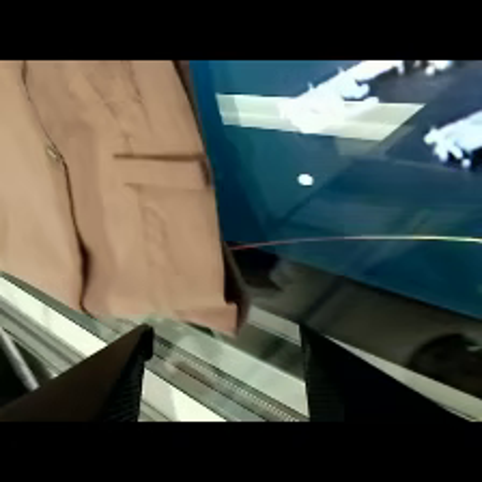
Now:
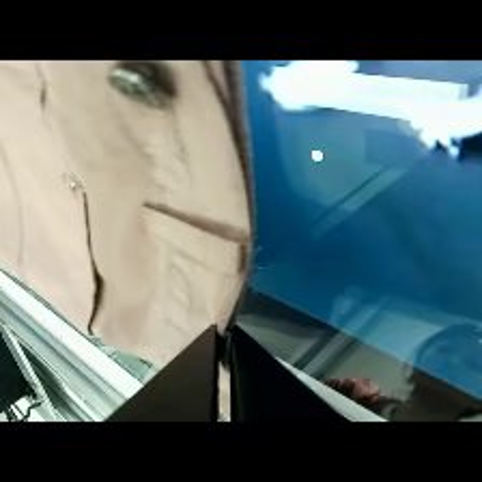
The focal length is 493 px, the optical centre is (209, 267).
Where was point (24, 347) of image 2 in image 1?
[12, 345]
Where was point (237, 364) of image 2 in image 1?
on the gripper
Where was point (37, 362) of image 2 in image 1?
[25, 359]
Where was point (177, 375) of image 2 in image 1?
on the gripper
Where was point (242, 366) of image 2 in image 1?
on the gripper
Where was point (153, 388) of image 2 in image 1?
on the gripper
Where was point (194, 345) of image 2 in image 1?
on the gripper
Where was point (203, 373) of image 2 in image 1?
on the gripper
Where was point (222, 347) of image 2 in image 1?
on the gripper
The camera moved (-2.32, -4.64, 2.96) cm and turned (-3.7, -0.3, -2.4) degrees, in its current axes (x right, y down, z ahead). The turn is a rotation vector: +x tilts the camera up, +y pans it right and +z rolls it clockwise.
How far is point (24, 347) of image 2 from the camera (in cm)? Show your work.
Match in image 1: (12, 345)
Lens distortion: small
With the camera's turn undone = (12, 345) rotated by (3.7, 0.3, 2.4) degrees = (14, 304)
Parallax in y = 304 - 347 = -43 px
Pixels from centre = 304 - 267 = 37 px
Depth = (focal length * move down - pixels from centre * move ahead) / parallax = (493 * (-4.64) - 37 * 2.96) / (-43) = (-2287.52 - 109.52) / (-43) = -2397.04 / (-43) = 55.7 cm
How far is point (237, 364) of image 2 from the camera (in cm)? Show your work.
Match in image 1: it moves with the camera, so can't triangulate
Estimated depth ~ 13.4 cm
